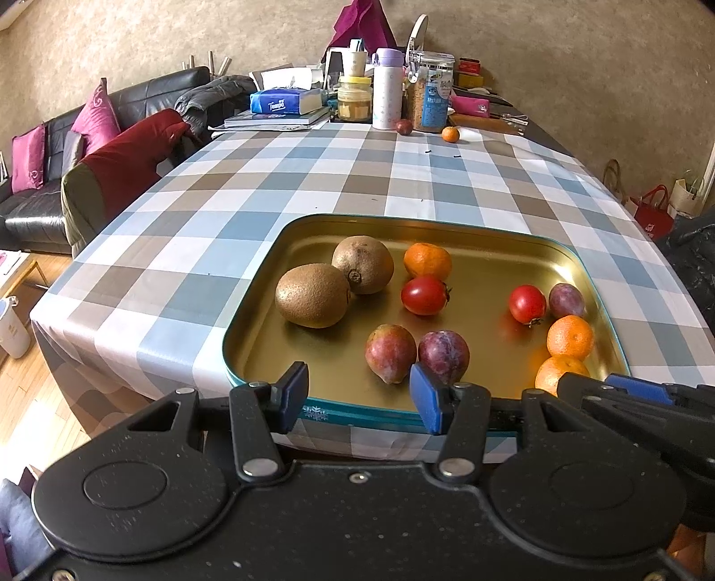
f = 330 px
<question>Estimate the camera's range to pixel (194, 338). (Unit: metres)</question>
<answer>0.254 m</answer>
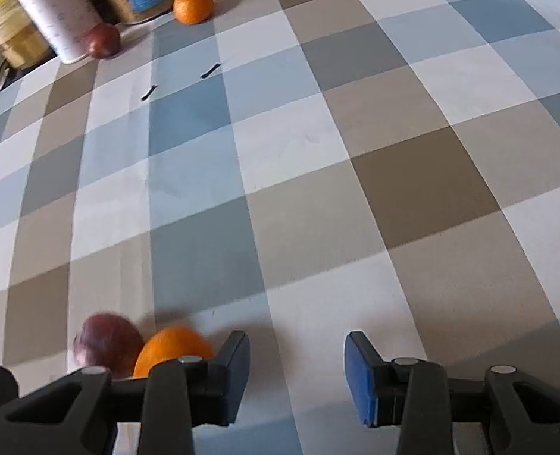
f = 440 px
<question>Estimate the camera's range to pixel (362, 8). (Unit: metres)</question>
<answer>0.327 m</answer>
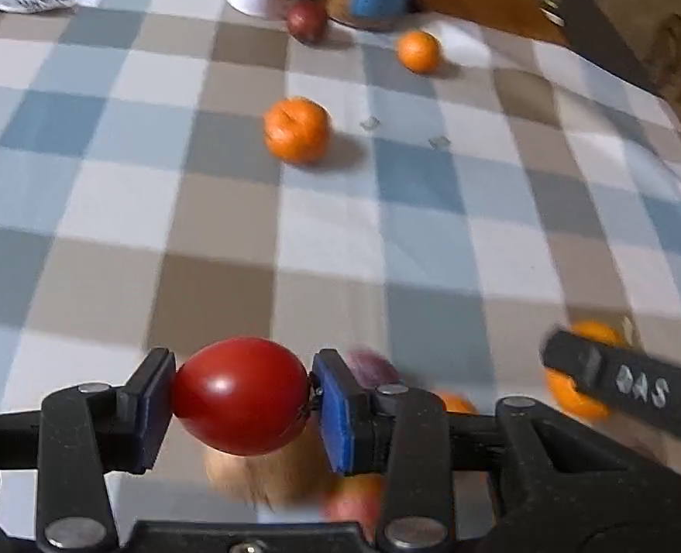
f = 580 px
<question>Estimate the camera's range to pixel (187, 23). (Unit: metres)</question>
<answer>0.441 m</answer>
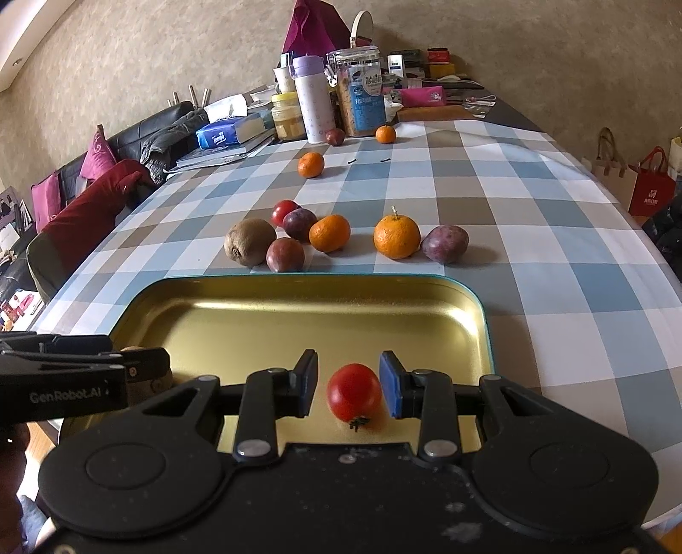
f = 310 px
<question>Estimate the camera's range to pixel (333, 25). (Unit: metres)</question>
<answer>0.950 m</answer>
